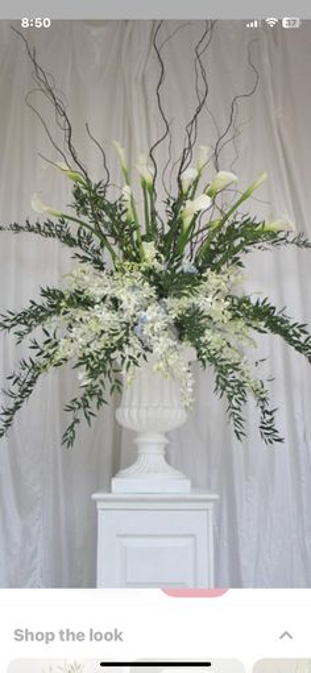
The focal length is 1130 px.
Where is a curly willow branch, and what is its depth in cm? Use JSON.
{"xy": [54, 102], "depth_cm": 426.5}
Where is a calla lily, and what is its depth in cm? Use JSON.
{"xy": [245, 195], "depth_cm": 372.0}
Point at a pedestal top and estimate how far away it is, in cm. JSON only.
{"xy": [156, 499], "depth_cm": 345.7}
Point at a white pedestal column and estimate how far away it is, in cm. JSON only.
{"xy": [154, 540], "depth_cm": 345.0}
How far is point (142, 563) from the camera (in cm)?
342.5
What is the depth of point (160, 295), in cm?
351.9
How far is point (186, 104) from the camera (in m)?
4.40
